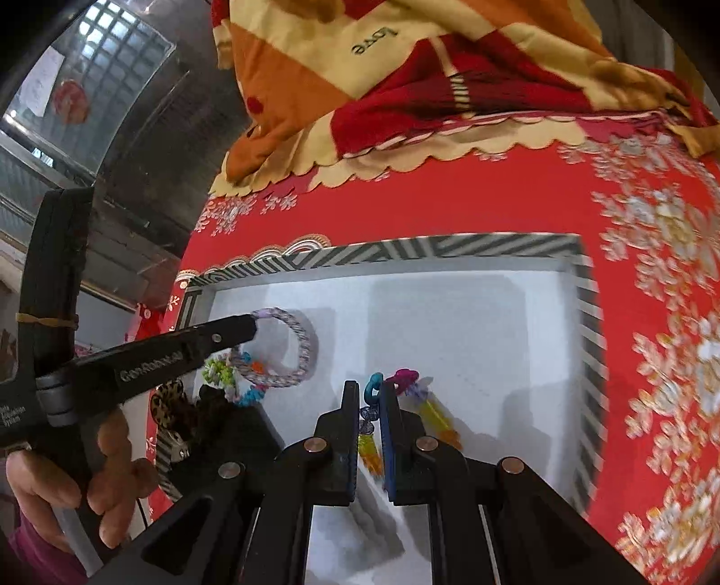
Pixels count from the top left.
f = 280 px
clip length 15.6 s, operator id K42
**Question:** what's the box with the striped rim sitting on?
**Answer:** It's sitting on a red cloth with a floral pattern.

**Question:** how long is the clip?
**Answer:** 15.6 s

**Question:** Distance of pixel (536,247) relative to the box floor at (473,338)? Give it in cm.
**Answer:** 6.0

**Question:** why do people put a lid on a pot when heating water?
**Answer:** The lid traps heat and steam, so the water boils sooner.

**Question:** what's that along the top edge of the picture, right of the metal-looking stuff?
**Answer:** It's a bunched-up patterned cloth in yellow, orange and red.

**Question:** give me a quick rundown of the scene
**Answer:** A hand-held black gripper is pointing down into a shallow white box that holds a few small colorful items, including a braided ring and a dark object. The box is on a red floral cloth, with another patterned cloth piled behind it. A hand is holding the device on the left.

